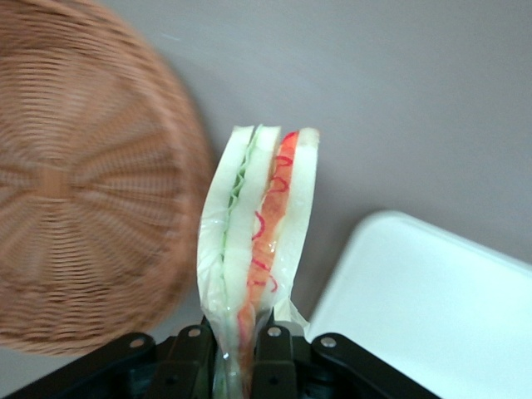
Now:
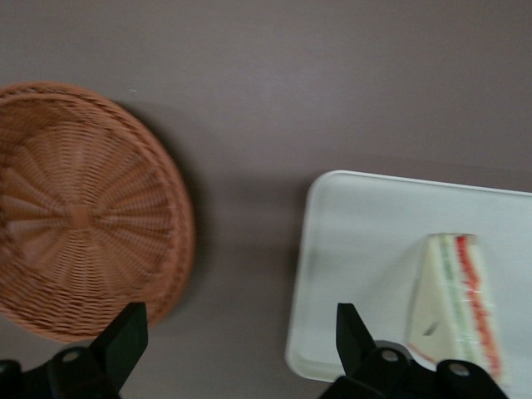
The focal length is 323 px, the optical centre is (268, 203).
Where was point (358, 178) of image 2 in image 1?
[418, 227]
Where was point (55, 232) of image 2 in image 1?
[10, 191]
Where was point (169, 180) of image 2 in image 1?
[197, 172]
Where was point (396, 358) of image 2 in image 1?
on the gripper
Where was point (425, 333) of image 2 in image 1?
out of view
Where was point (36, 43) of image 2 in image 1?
out of view
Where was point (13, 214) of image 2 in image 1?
out of view
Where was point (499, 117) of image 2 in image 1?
out of view
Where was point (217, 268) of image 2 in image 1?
hidden
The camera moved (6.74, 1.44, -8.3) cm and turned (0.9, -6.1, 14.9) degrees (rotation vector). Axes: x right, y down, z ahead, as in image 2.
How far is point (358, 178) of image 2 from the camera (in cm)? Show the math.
In image 1: (418, 227)
Lens distortion: small
Corrected for the turn = (418, 227) rotated by (-0.9, 6.1, -14.9) degrees = (464, 187)
Shift in x = 464 - 358 = 106 px
Pixels from centre = 464 - 268 = 196 px
Depth = (focal length * move right - pixels from centre * move ahead) / shift = (323 * 6.74 - 196 * (-8.3)) / 106 = (2177.02 - (-1626.8)) / 106 = 3803.82 / 106 = 35.9 cm
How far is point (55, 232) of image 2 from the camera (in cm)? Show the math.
In image 1: (10, 191)
Lens distortion: small
Corrected for the turn = (10, 191) rotated by (-0.9, 6.1, -14.9) degrees = (67, 254)
Shift in y = 254 - 232 = 22 px
Pixels from centre = 254 - 203 = 51 px
Depth = (focal length * move down - pixels from centre * move ahead) / shift = (323 * 1.44 - 51 * (-8.3)) / 22 = (465.12 - (-423.3)) / 22 = 888.42 / 22 = 40.4 cm
